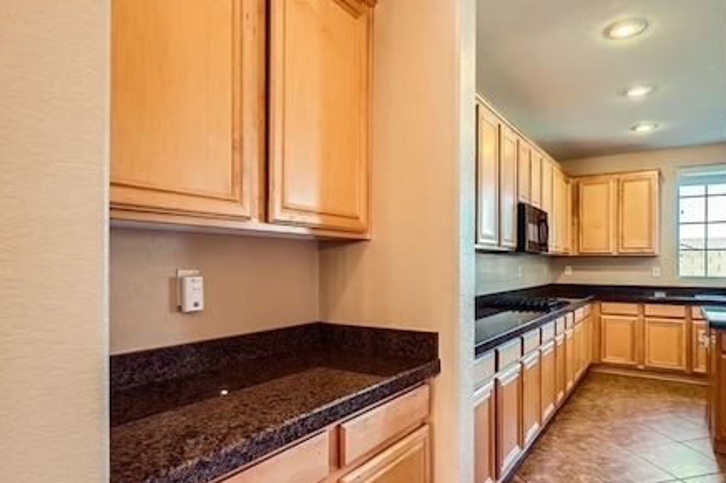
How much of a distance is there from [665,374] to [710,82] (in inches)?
118

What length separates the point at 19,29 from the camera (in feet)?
1.90

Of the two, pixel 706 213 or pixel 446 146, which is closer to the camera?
pixel 446 146

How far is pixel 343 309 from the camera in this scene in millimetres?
1908

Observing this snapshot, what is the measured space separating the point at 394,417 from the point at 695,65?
3.09 meters

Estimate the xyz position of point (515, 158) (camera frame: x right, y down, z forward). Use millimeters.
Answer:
(1208, -644, 3361)

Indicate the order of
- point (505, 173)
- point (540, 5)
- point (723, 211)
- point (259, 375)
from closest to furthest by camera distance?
point (259, 375)
point (540, 5)
point (505, 173)
point (723, 211)

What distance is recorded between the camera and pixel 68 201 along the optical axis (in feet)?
1.99

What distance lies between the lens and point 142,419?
1.08m

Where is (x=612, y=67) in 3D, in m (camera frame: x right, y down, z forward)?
(1.71, -1.19, 2.89)

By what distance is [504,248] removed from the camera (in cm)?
317

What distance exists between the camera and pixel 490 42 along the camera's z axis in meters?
2.68

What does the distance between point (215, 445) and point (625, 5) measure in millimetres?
2667

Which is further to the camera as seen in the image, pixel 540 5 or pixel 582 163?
pixel 582 163

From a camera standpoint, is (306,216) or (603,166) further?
(603,166)

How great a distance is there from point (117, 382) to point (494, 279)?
10.5 ft

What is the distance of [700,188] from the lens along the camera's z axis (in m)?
4.73

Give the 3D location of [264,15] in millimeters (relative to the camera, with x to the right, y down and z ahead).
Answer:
(-286, -686, 1431)

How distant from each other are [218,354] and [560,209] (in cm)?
419

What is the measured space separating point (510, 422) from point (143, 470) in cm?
205

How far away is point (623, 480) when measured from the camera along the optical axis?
2366mm

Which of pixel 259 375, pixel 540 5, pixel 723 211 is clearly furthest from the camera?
pixel 723 211

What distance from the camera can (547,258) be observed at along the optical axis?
532cm
